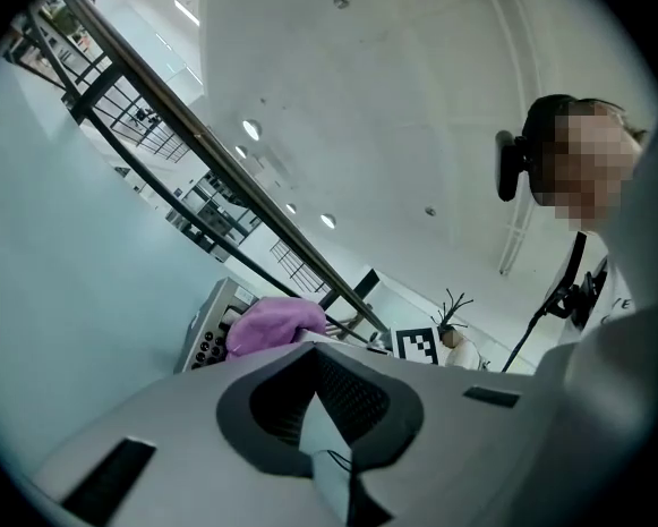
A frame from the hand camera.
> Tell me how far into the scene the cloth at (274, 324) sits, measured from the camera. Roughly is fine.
0.20 meters
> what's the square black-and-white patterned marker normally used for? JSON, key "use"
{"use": "helping a camera detect and track position"}
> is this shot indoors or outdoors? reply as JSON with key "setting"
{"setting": "indoors"}
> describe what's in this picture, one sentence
A tilted wide-angle view over a pale gripper shows a purple-pink cloth by a grey box with knobs, a black-and-white marker, a metal railing, and a person with a blurred face wearing dark headgear on the right.
